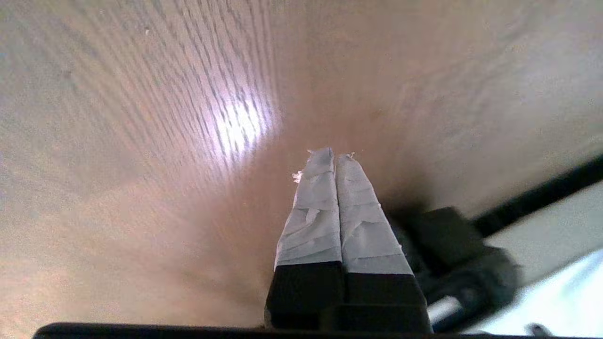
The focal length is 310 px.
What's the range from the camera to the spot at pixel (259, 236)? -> The depth is 0.489 m.
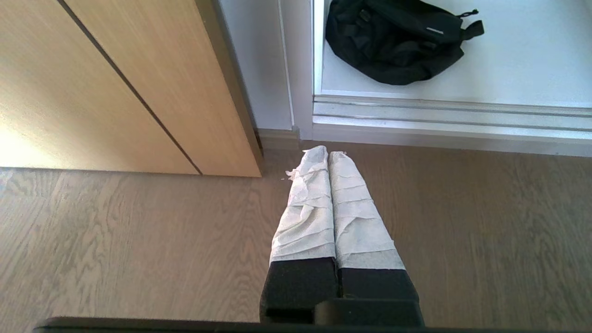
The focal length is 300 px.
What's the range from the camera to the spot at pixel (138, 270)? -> The depth is 0.700 m.
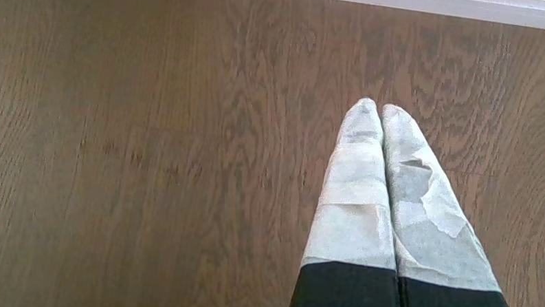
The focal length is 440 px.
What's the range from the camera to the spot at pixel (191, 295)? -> The depth is 0.638 m.
